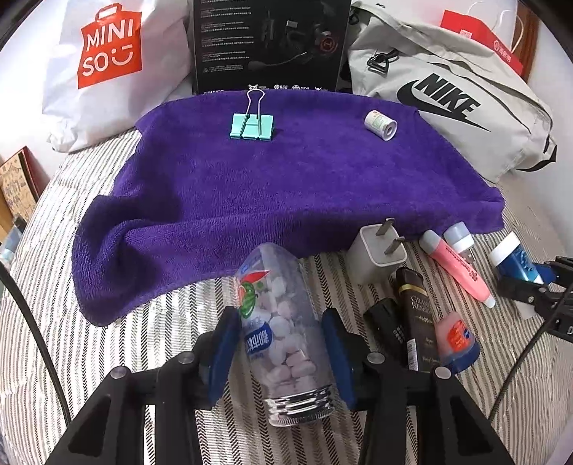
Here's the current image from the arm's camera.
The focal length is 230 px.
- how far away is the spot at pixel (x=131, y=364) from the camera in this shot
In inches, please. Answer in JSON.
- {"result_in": 3.7}
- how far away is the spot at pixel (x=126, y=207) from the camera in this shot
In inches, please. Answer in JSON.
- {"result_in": 4.3}
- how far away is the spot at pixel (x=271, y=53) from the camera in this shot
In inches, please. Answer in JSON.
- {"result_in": 10.0}
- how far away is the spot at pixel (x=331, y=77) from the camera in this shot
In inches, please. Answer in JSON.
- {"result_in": 11.7}
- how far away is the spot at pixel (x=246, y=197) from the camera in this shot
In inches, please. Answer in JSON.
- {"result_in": 6.7}
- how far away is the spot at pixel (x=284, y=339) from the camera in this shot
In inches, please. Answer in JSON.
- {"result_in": 3.3}
